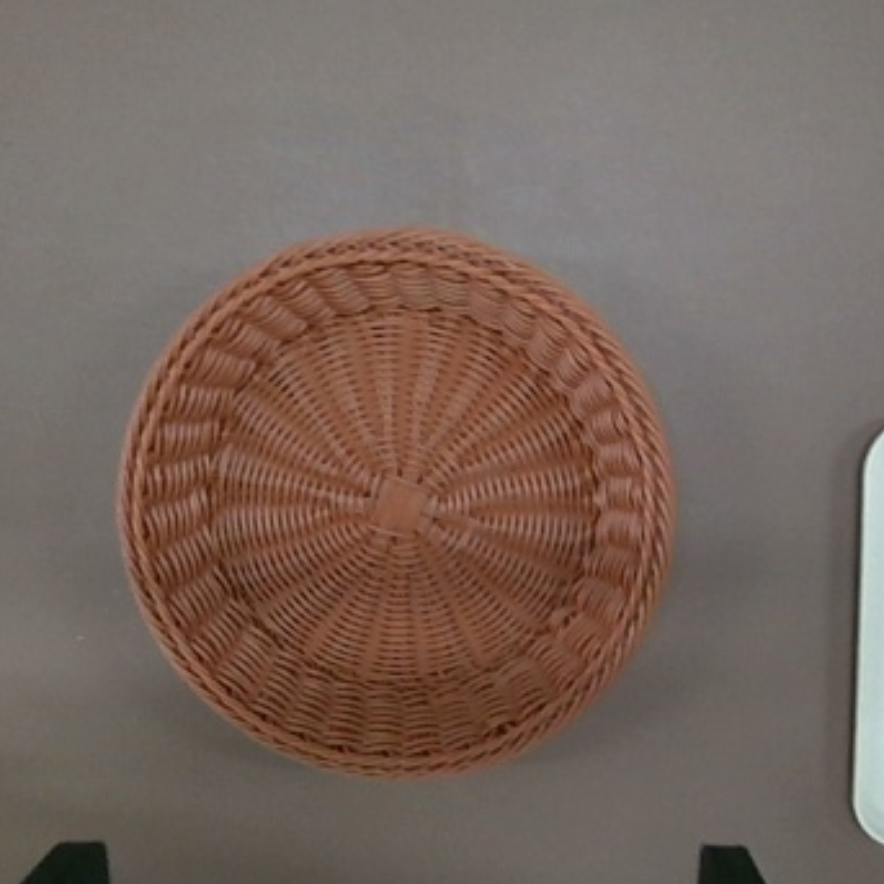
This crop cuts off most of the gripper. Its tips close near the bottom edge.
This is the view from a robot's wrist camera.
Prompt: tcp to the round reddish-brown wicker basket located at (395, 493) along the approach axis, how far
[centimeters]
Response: 40.9

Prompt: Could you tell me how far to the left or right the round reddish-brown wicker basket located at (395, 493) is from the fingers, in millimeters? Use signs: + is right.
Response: -37

